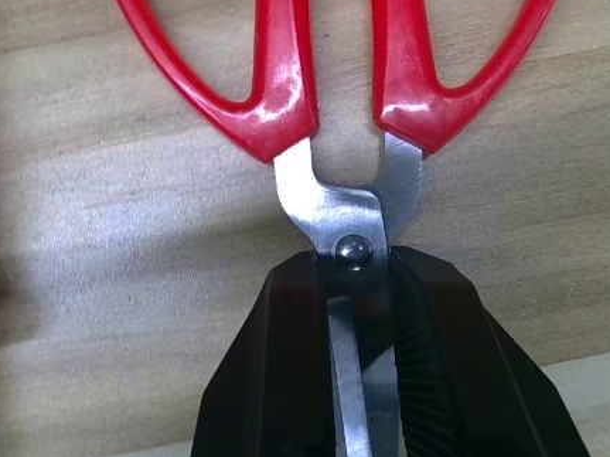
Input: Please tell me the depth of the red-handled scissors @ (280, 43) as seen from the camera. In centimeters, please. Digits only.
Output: 9.8
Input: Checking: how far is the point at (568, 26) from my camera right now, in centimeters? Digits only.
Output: 10.8
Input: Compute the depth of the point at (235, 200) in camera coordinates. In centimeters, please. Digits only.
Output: 10.8
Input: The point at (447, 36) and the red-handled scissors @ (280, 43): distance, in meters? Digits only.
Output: 0.034
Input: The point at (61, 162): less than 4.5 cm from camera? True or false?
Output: False
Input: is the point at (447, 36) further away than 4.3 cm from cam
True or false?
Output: True
